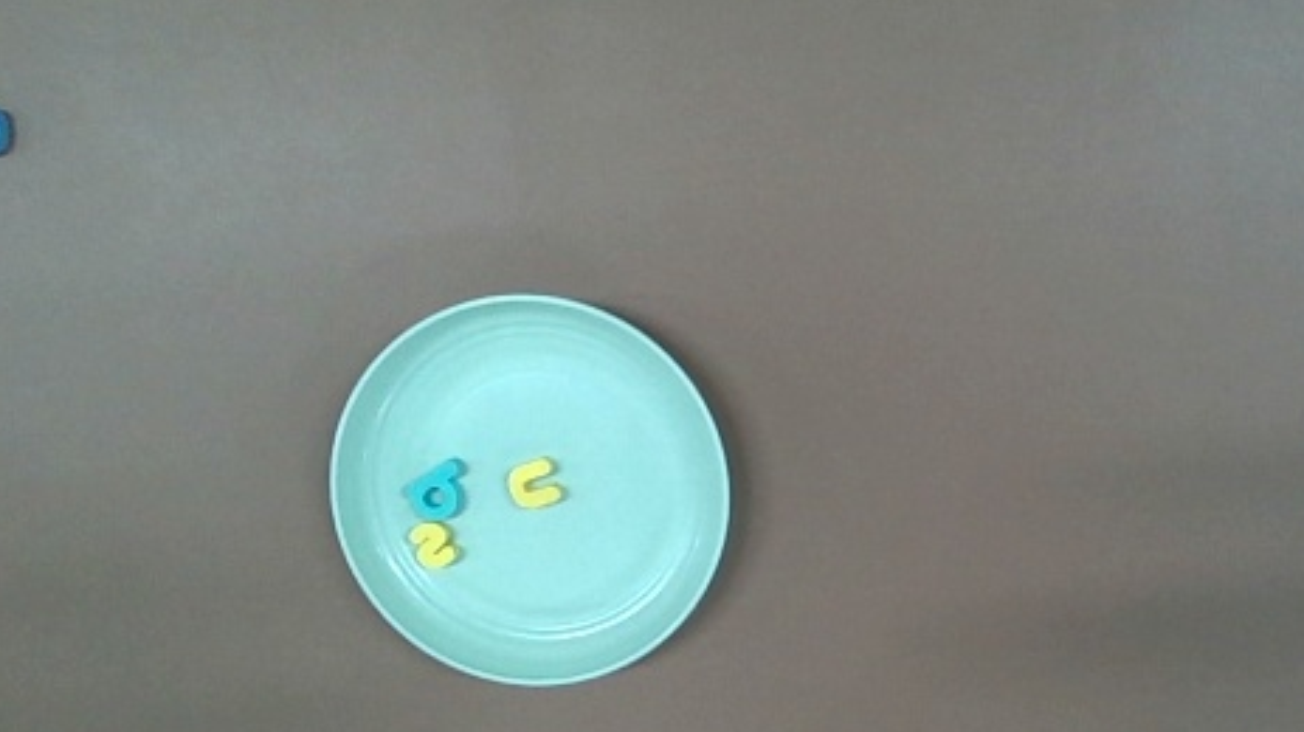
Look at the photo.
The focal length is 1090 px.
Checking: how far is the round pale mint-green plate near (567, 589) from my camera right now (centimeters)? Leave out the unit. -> 57.1
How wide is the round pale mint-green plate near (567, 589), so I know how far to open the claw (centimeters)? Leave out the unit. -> 19.8
